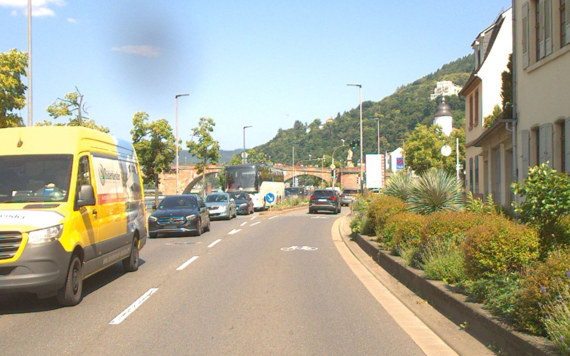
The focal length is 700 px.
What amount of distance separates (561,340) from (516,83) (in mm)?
19710

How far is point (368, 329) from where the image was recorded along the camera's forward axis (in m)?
7.74

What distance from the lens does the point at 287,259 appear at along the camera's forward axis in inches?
643

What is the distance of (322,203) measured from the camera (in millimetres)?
43181

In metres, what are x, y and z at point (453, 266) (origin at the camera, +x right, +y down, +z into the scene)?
(2.27, 1.13, 9.49)

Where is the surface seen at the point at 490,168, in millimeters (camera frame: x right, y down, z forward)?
(9436, -402, 32491)

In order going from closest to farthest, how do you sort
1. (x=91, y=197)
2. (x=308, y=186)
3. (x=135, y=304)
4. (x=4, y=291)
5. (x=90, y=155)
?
(x=4, y=291), (x=135, y=304), (x=91, y=197), (x=90, y=155), (x=308, y=186)

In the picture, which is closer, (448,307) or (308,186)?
(448,307)

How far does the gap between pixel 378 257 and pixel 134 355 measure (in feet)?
27.3

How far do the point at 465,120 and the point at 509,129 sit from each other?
18950mm

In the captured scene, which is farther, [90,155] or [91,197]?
[90,155]

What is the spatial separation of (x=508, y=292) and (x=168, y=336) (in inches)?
141

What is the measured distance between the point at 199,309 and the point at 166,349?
92.8 inches

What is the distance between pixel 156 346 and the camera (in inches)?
278

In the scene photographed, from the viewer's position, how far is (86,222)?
410 inches

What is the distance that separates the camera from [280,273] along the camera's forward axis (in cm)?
1326

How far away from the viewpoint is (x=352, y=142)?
228 ft

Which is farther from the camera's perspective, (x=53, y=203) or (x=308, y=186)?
(x=308, y=186)

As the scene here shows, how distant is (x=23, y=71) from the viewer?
2287cm

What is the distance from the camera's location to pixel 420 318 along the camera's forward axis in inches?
329

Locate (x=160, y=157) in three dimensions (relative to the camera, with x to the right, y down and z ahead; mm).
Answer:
(-8107, -1264, 45882)

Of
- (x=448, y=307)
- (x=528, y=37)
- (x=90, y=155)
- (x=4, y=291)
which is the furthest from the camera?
(x=528, y=37)

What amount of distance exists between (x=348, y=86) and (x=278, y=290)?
99.9 ft
